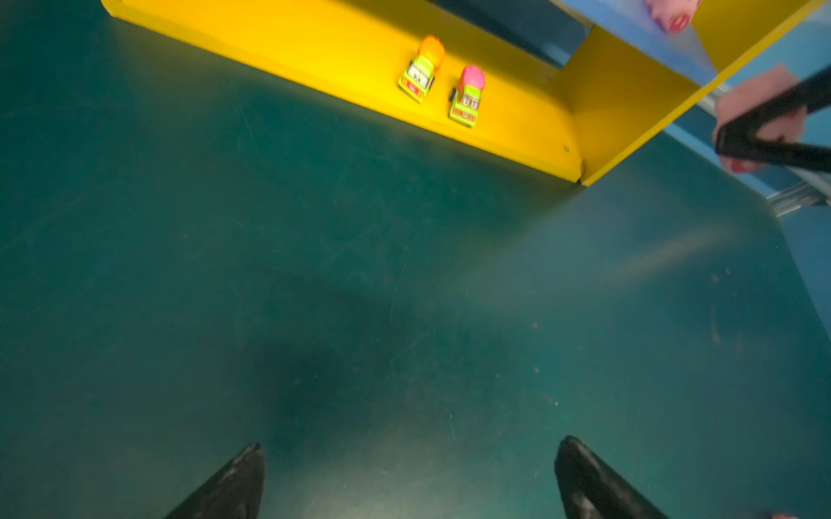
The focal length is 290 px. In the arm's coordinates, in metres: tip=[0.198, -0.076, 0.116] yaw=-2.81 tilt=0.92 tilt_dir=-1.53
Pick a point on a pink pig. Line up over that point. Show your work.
Pink pig: at (748, 98)
Going straight down, the gripper lands at: (347, 436)
Gap right in the picture ≈ 0.156 m
Gap up in the picture ≈ 0.146 m
Picture right, in the arm's axes = (cos(yaw), sin(yaw)) = (cos(-2.81), sin(-2.81)) = (-0.946, -0.326)
Picture up, in the arm's axes = (-sin(yaw), cos(yaw)) = (0.326, -0.946)
Move = gap right × picture right + gap up × picture up = 0.156 × (-0.946, -0.326) + 0.146 × (0.326, -0.946) = (-0.100, -0.189) m
Goal = tip + move = (0.198, -0.076) + (-0.100, -0.189) = (0.098, -0.265) m
Length of the move = √((-0.100)² + (-0.189)²) = 0.214 m
Lined up before the move (within 0.02 m)? 0.214 ≥ 0.02, so no
